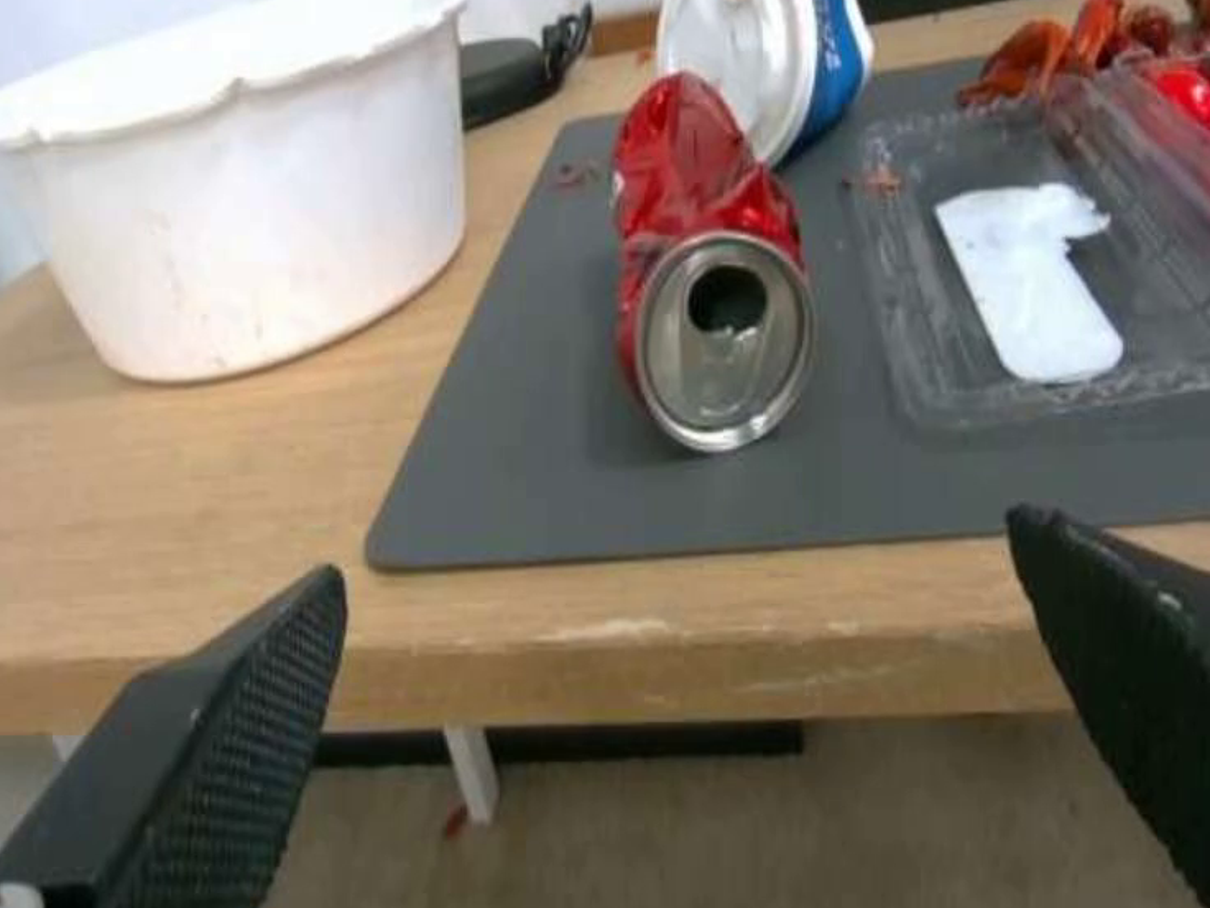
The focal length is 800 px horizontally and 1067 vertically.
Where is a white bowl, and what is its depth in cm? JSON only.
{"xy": [244, 173], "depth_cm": 31.2}
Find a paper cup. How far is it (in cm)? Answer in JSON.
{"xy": [770, 33], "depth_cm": 36.7}
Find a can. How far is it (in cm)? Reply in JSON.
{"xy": [702, 280], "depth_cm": 23.5}
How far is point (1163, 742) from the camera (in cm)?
8.4
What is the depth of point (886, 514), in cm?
22.2
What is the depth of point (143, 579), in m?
0.271
